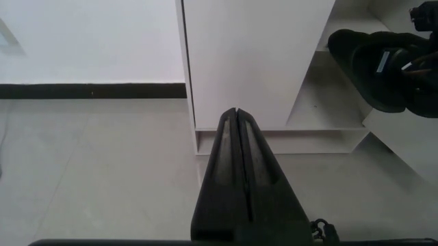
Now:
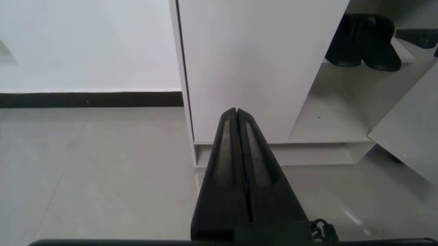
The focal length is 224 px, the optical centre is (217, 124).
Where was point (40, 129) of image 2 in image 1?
[46, 119]
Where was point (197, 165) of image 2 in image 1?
[198, 153]
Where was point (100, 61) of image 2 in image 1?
[105, 52]
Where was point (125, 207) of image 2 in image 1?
[129, 192]
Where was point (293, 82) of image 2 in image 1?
[290, 68]
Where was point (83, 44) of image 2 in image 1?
[88, 35]
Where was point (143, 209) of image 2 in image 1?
[146, 194]
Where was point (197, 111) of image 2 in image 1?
[199, 97]
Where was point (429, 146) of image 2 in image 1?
[418, 130]
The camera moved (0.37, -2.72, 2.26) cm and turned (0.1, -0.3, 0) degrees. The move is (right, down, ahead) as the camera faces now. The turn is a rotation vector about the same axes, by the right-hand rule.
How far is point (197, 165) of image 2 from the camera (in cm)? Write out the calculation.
In image 1: (198, 153)
Lens distortion: small
Corrected for the turn = (198, 153) rotated by (-0.1, 0.3, 0) degrees = (199, 153)
Shift in y = 153 - 165 = -12 px
Pixels from centre = 153 - 124 = 29 px
Depth = (focal length * move down - pixels from centre * move ahead) / shift = (224 * (-2.72) - 29 * 2.26) / (-12) = (-609.28 - 65.54) / (-12) = -674.82 / (-12) = 56.2 cm
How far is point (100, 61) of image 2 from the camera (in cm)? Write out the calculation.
In image 1: (105, 52)
Lens distortion: small
Corrected for the turn = (105, 52) rotated by (-0.1, 0.3, 0) degrees = (107, 53)
Shift in y = 53 - 61 = -8 px, too small to triangulate
Depth by eye ≈ 55.3 cm
